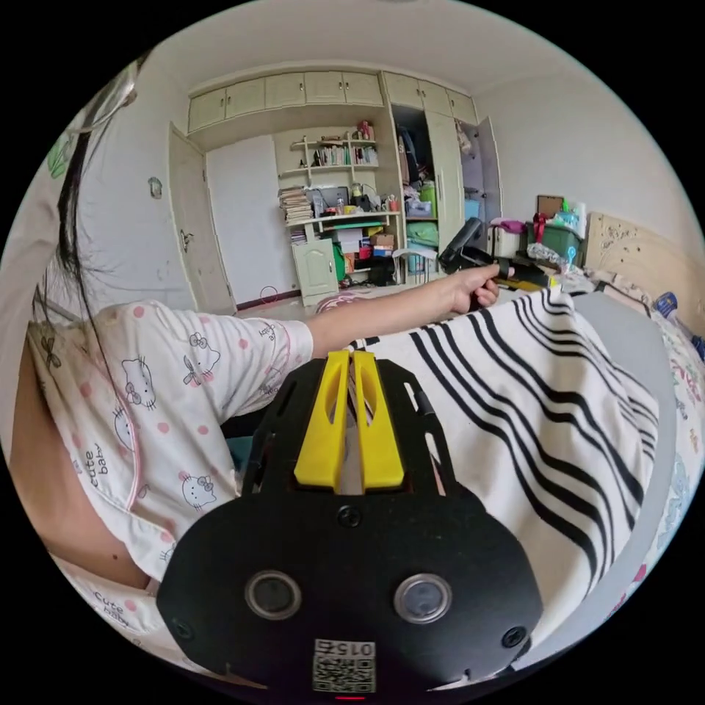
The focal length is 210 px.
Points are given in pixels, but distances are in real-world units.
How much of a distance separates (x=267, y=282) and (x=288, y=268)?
0.387 m

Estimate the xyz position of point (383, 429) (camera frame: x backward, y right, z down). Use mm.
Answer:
(-74, 13, 27)

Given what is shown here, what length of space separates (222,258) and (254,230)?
0.636 metres

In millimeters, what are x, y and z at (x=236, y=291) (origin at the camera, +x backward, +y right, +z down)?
(-2872, -1766, -1027)

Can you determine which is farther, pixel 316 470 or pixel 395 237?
pixel 395 237

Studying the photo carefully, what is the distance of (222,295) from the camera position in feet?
8.432

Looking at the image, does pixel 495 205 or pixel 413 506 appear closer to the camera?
pixel 413 506

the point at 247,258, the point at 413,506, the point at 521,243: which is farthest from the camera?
the point at 247,258

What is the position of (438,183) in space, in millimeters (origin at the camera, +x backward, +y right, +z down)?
(-2159, 1255, -2433)

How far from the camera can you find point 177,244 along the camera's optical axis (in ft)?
4.484

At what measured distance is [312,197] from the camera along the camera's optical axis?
2287mm

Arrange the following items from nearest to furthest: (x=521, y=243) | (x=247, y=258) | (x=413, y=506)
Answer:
1. (x=413, y=506)
2. (x=521, y=243)
3. (x=247, y=258)

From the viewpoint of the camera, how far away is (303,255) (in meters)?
2.388

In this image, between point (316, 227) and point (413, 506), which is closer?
point (413, 506)

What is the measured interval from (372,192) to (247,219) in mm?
1901

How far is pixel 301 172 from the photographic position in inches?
84.56

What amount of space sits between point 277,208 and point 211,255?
3.729ft

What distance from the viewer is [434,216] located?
246.3cm

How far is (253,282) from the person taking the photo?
2.887 meters

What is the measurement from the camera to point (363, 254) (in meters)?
2.876

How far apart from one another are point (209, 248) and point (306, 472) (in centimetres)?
311.3

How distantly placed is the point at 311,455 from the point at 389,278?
9.312 ft

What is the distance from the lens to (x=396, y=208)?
2358mm
